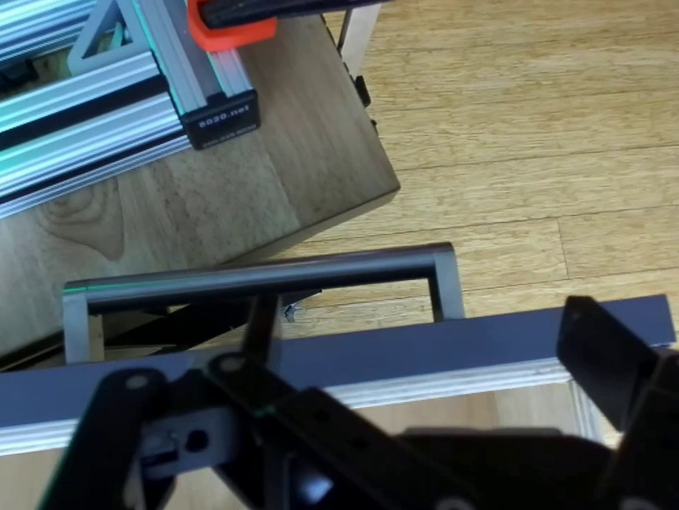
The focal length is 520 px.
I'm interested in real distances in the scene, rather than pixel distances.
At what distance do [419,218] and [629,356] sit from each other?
0.980m

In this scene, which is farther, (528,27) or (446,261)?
(528,27)

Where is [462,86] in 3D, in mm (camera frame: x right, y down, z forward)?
(270, -369, 1152)

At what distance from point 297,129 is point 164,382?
0.653 feet

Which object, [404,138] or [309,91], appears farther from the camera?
[404,138]

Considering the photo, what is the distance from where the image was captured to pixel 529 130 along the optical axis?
115.1 cm

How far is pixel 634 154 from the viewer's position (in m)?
1.169

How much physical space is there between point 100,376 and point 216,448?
82 mm

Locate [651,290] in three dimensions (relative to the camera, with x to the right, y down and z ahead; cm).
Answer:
(66.4, 7.5, 113.5)

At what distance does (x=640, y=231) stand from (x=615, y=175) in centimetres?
13.2

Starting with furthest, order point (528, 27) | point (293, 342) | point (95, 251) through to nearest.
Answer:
point (528, 27) > point (95, 251) > point (293, 342)

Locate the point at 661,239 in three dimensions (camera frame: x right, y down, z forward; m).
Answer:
(0.696, -0.033, 1.151)

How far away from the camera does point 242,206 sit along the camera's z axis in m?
0.274

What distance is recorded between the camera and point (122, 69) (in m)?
0.239

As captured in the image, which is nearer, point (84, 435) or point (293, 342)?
point (84, 435)

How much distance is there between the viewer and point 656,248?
1.147 meters

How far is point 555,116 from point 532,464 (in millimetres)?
1208

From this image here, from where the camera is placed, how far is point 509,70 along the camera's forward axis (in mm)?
1167

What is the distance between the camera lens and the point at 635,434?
0.290 feet

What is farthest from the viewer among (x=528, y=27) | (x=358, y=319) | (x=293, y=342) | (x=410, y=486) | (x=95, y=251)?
(x=528, y=27)

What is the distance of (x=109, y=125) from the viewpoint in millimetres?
235

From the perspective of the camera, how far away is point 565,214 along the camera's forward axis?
44.64 inches

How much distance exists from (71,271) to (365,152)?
0.166 meters
